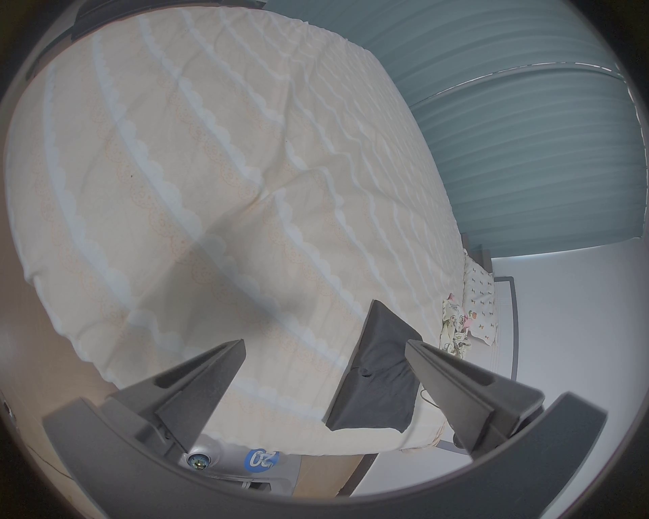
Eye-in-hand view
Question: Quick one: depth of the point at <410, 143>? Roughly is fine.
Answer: 23 inches

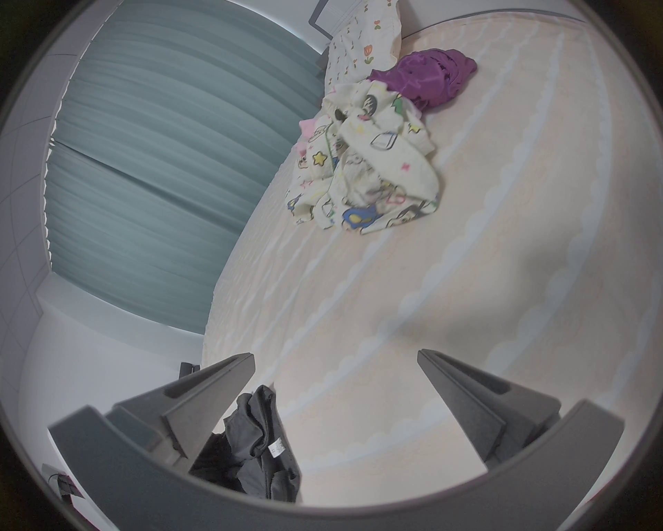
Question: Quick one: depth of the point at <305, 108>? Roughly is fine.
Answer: 44 inches

